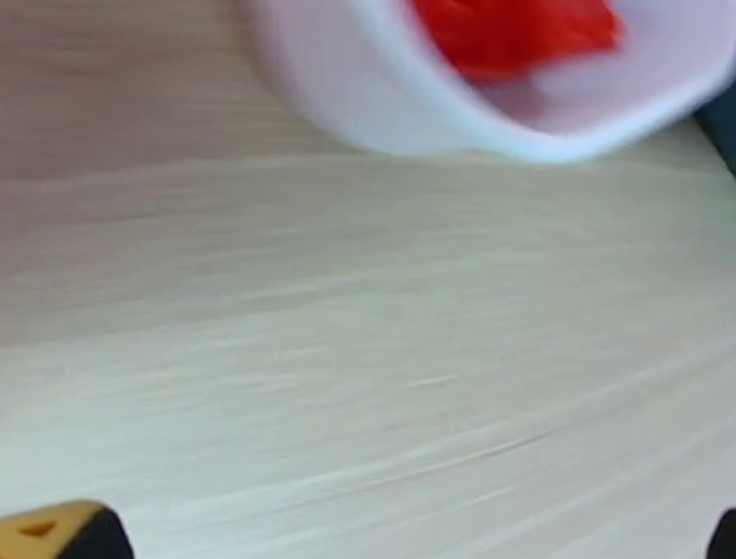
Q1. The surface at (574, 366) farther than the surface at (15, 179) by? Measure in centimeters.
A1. 9.4 centimeters.

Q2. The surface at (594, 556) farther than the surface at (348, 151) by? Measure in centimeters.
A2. 5.3 centimeters.

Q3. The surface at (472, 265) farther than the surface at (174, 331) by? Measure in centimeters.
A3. 4.9 centimeters.

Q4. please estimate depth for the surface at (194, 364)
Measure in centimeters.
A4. 16.4 centimeters.

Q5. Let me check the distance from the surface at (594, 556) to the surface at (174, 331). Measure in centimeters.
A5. 18.0 centimeters.

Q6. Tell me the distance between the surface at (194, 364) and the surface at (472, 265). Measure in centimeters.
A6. 9.1 centimeters.

